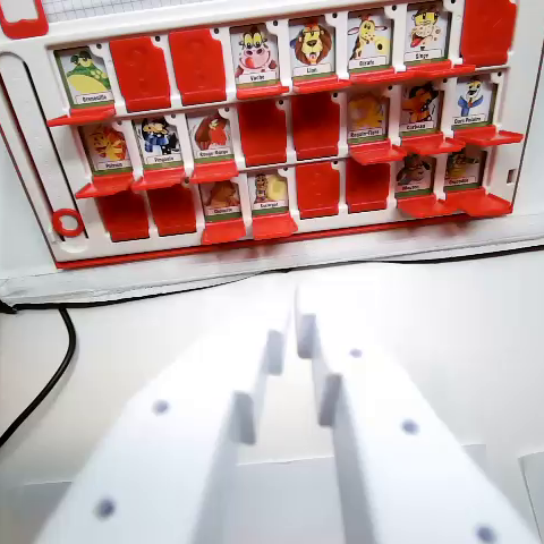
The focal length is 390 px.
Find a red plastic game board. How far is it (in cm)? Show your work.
Pixel: (260, 125)
Endpoints: (3, 133), (523, 133)
Span in the image = 523 - 3 = 520 px
Physical span ≈ 29.6 cm
Distance = focal length * physical span / span in the image = 390 * 29.6 / 520 = 22.2 cm
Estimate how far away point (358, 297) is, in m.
0.273
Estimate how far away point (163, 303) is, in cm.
28.0
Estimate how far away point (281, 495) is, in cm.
23.7
